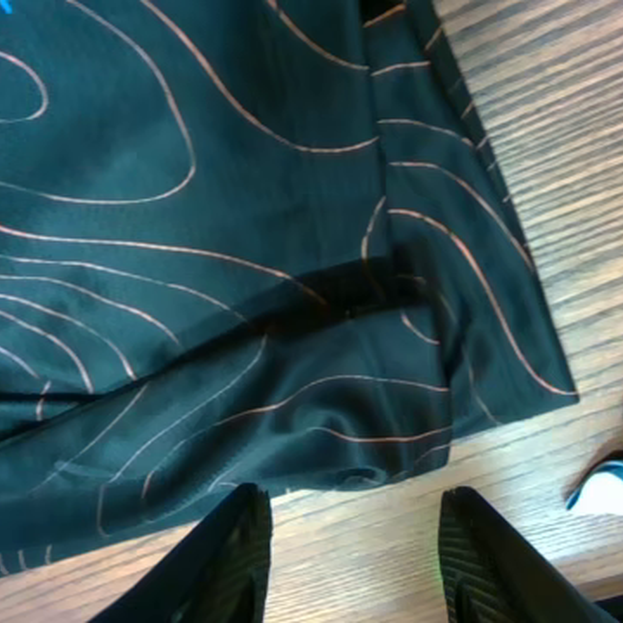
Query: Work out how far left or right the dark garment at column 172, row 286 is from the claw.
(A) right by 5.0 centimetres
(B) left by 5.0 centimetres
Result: (B) left by 5.0 centimetres
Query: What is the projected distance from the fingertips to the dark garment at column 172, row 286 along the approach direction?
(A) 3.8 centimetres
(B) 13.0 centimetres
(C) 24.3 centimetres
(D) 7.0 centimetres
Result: (D) 7.0 centimetres
